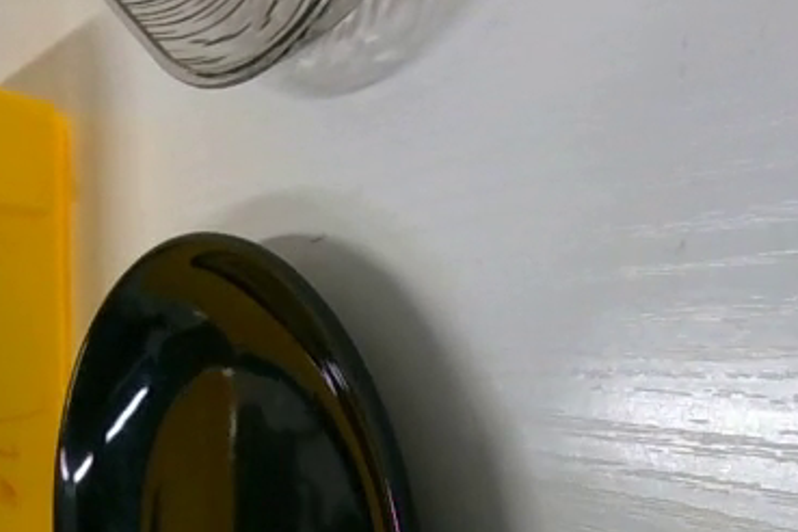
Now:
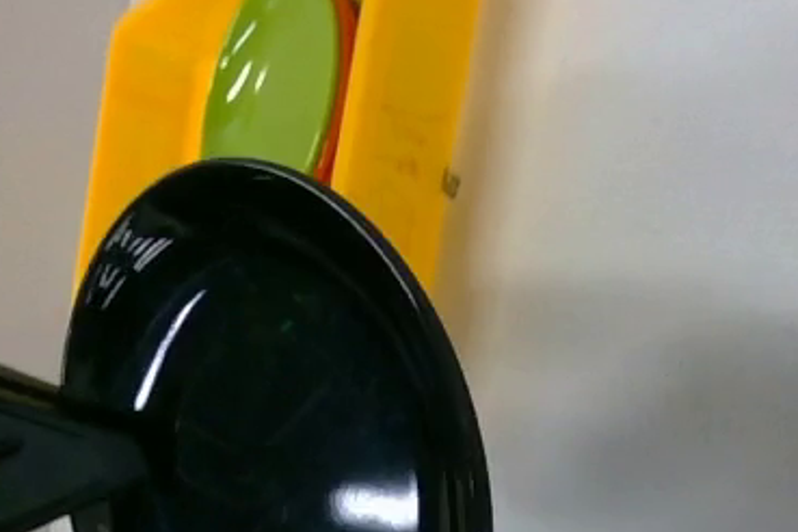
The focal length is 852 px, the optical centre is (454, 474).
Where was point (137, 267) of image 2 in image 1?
out of view
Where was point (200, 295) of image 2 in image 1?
out of view
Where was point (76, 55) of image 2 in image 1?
out of view
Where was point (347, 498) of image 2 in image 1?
out of view
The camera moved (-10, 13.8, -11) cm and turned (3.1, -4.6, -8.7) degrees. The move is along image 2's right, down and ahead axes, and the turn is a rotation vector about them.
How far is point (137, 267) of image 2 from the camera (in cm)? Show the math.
Match in image 1: out of view, so can't triangulate
Depth by eye ≈ 21.2 cm
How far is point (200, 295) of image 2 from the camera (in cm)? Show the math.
Match in image 1: out of view, so can't triangulate
Depth by eye ≈ 21.1 cm
